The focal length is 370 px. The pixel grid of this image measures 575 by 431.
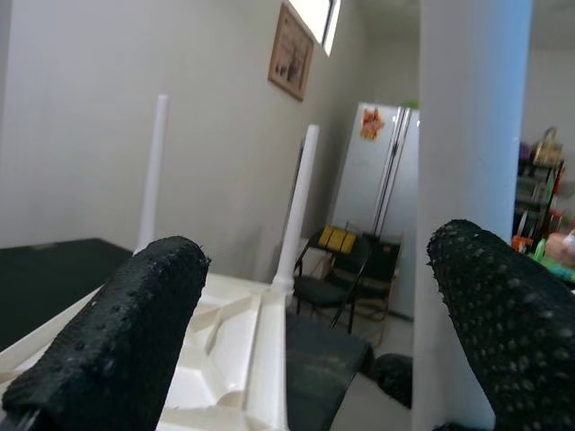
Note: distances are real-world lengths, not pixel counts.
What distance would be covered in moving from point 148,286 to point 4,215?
98.7 cm

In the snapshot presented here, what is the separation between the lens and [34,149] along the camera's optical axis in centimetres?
85.9

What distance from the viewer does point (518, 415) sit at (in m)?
0.065

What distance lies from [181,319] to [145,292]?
0.66 inches

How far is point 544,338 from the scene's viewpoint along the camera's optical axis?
61 millimetres

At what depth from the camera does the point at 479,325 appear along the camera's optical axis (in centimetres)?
7.6

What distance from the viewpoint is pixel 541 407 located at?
6.1cm

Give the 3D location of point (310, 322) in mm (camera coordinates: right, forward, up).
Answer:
(50, 872, -261)

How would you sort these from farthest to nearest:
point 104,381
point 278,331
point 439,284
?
point 278,331 → point 439,284 → point 104,381

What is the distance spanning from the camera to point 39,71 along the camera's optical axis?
0.827 m

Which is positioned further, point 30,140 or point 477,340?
point 30,140

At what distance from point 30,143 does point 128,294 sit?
0.986 metres

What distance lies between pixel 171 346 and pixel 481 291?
66 mm

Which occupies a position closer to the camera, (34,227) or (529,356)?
(529,356)

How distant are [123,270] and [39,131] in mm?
983

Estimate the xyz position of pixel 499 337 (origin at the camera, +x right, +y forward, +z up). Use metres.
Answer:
(0.040, 0.070, -0.024)

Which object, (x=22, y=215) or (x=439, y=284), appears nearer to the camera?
(x=439, y=284)

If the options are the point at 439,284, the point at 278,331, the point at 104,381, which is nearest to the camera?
the point at 104,381

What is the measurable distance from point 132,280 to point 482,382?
7.3 cm

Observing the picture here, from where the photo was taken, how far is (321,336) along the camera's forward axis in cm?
82.2

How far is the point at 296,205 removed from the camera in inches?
33.76

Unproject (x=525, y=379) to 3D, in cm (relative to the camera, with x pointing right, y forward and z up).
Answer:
(4.1, 6.3, -2.9)

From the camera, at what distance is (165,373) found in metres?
0.073
